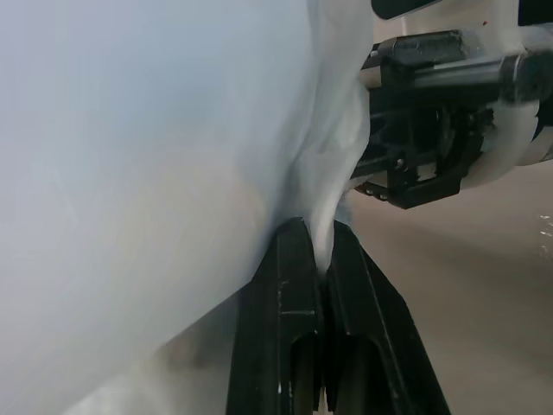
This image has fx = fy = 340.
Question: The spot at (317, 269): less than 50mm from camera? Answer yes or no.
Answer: no

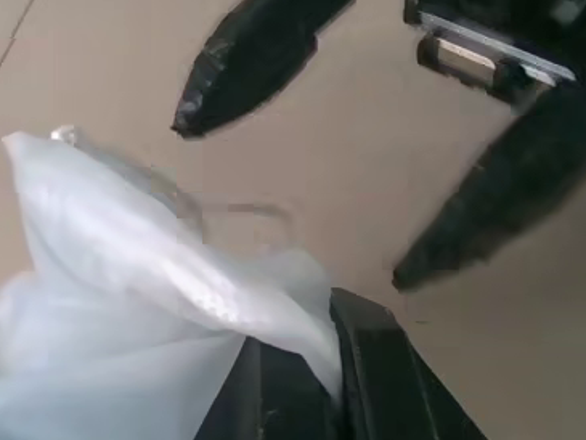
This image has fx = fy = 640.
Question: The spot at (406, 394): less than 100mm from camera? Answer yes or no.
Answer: yes

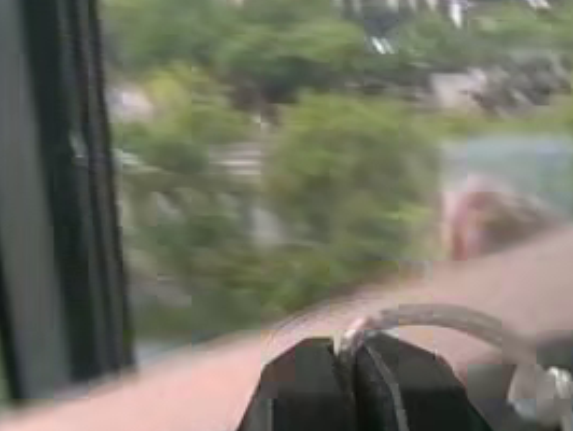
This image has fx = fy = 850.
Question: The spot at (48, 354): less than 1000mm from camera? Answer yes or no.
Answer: yes

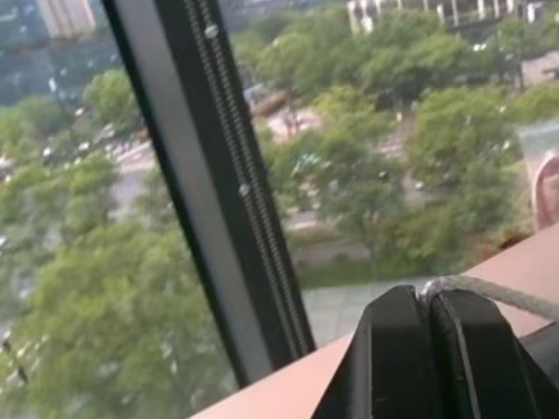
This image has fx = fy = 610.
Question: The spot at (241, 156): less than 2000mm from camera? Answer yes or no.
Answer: yes

